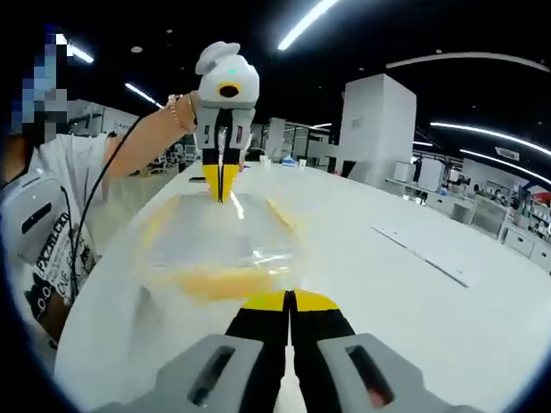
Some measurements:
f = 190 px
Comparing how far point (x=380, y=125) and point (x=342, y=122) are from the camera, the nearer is point (x=380, y=125).
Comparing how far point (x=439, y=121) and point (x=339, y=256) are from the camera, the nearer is point (x=339, y=256).
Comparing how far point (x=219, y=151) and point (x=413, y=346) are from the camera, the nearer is point (x=413, y=346).
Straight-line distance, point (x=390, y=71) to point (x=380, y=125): 1.10 m.
